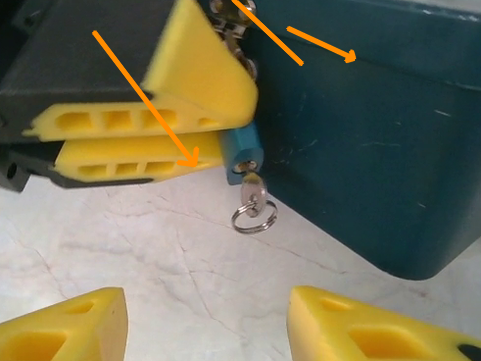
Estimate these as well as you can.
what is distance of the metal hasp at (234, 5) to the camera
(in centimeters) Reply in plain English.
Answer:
13.0 centimeters.
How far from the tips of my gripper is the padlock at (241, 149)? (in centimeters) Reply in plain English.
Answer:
About 4.8 centimeters straight-line.
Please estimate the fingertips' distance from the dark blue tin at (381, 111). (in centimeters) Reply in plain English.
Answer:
6.9 centimeters in a straight line.
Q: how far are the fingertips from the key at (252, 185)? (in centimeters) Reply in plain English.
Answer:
roughly 4.3 centimeters
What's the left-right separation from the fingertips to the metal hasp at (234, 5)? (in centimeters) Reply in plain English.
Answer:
Should be 1.0 centimeters to the right.
